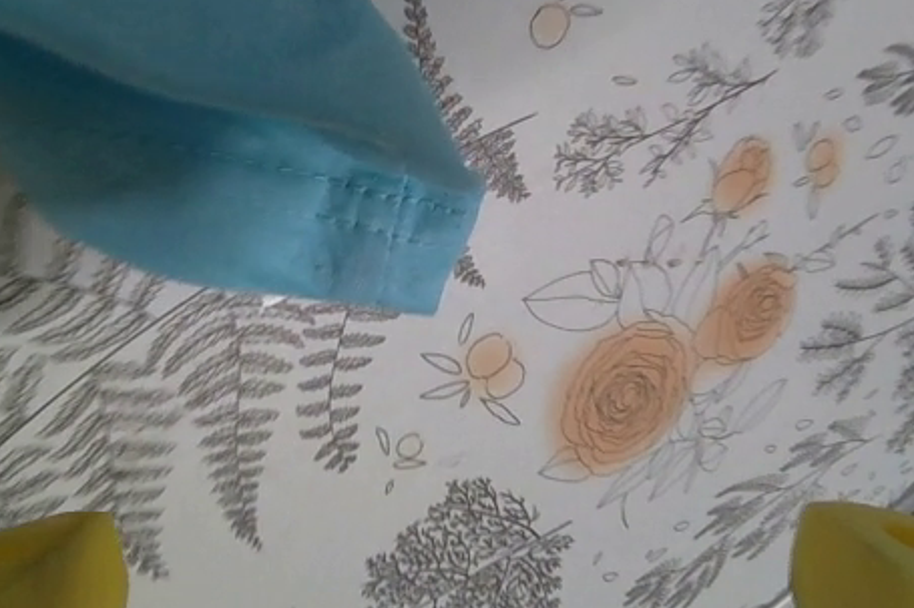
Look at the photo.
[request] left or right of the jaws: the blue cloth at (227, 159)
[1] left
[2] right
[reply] [1]
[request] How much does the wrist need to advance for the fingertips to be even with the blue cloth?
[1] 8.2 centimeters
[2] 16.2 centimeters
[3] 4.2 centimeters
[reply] [3]
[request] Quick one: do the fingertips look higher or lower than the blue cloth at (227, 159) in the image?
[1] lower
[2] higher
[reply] [1]
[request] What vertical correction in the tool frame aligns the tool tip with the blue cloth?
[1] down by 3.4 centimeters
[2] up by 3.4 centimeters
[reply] [2]
